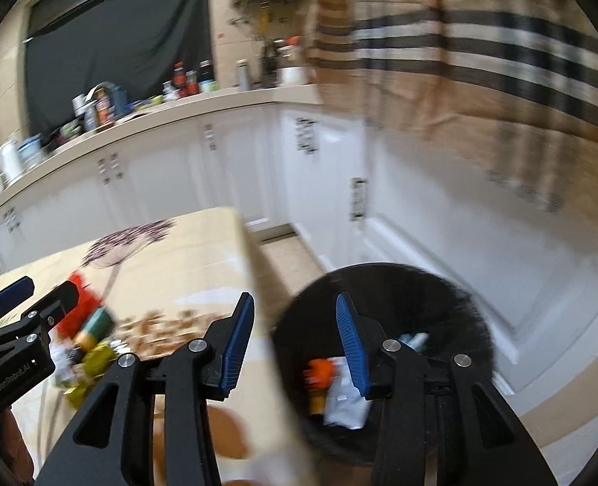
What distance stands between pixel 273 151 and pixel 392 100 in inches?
32.73

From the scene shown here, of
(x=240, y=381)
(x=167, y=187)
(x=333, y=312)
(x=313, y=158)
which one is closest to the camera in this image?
(x=240, y=381)

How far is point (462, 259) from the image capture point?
35.1 cm

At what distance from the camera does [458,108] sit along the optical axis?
0.225 m

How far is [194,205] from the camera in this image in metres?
1.077

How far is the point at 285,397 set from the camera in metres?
0.148

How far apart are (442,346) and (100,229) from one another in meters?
1.363

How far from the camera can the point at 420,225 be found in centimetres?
43.5

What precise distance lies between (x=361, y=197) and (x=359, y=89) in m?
0.270

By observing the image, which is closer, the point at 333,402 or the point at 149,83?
the point at 333,402

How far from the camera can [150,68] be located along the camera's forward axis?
103.8 centimetres

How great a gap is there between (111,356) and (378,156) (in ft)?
1.846

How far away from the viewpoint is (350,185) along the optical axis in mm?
637

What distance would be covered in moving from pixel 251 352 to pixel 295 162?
90.7 cm

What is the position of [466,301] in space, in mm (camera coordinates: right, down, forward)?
(229, 81, 271)

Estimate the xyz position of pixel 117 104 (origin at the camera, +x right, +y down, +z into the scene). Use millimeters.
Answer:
(-1093, -828, 983)

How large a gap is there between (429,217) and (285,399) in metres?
0.394

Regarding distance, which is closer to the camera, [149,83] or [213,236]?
[213,236]

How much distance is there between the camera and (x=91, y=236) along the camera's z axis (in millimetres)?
901

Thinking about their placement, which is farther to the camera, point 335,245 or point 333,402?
point 335,245

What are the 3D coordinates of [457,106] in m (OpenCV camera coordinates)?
(0.201, -0.170, 0.224)

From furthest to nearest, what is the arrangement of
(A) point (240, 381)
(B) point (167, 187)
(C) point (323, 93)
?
(B) point (167, 187) > (C) point (323, 93) > (A) point (240, 381)

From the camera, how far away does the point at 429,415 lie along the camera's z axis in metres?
0.049
